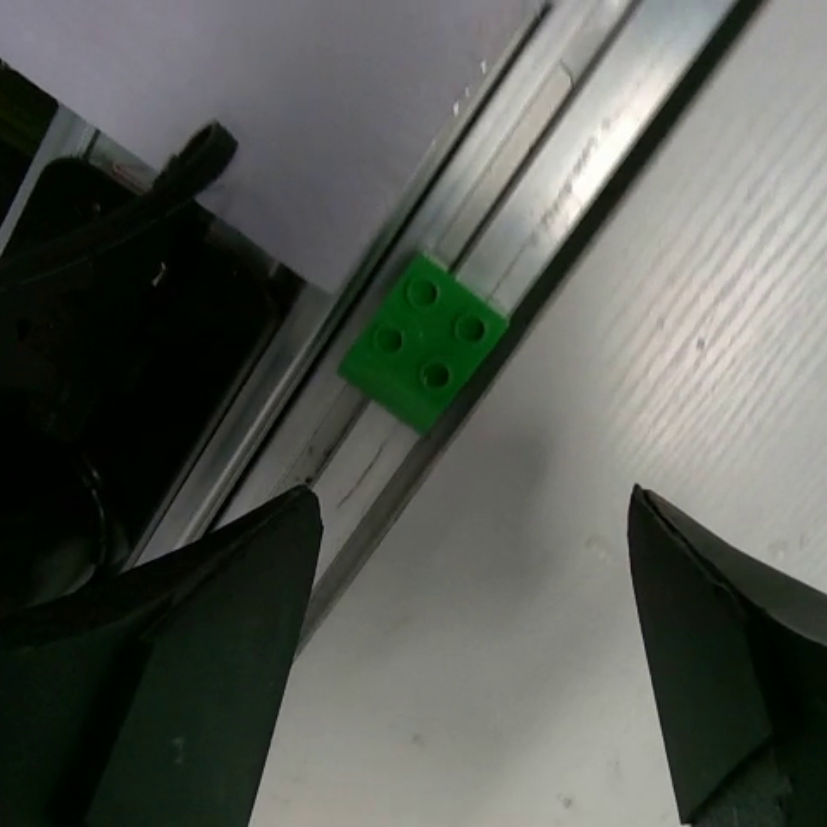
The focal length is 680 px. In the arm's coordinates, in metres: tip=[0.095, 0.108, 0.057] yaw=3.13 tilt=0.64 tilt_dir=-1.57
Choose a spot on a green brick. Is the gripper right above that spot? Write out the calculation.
Green brick: at (433, 331)
Spot straight below the gripper: (480, 437)
Gap right in the image ≈ -0.013 m
Gap up in the image ≈ 0.031 m
Image right, in the arm's axes = (cos(yaw), sin(yaw)) = (cos(3.13), sin(3.13)) = (-1.000, 0.012)
Image up, in the arm's axes = (-sin(yaw), cos(yaw)) = (-0.012, -1.000)
Move = gap right × image right + gap up × image up = -0.013 × (-1.000, 0.012) + 0.031 × (-0.012, -1.000) = (0.013, -0.031) m
Target = tip + move = (0.095, 0.108) + (0.013, -0.031) = (0.108, 0.077) m
Distance to move = √(0.013² + (-0.031)²) = 0.034 m
Lined up (within 0.02 m)? 0.034 ≥ 0.02, so no
